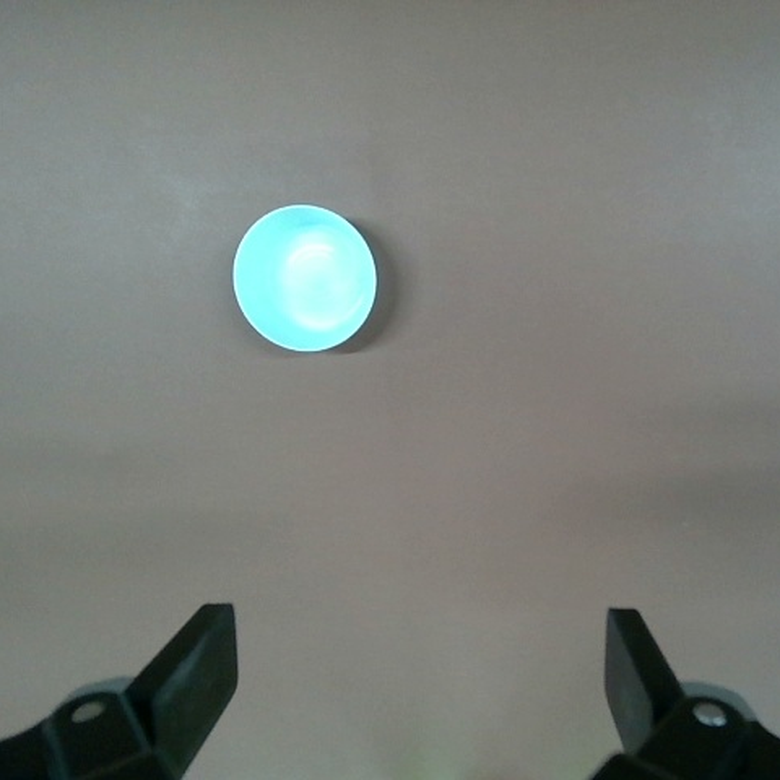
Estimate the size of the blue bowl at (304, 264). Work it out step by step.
True size ≈ 12.2 cm
Edges: (252, 226), (357, 331)
Size in pixels = √((357 − 252)² + (331 − 226)²) = 148 px
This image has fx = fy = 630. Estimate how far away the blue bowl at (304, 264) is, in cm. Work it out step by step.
Depth = focal length × true size ÷ size in pixels = 630 × 12.2 ÷ 148 = 51.9 cm
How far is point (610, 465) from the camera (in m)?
0.587
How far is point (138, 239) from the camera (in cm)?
55.9
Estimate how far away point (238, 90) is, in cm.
53.3
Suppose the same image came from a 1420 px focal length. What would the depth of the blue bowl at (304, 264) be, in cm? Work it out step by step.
Depth = focal length × true size ÷ size in pixels = 1420 × 12.2 ÷ 148 = 117.1 cm
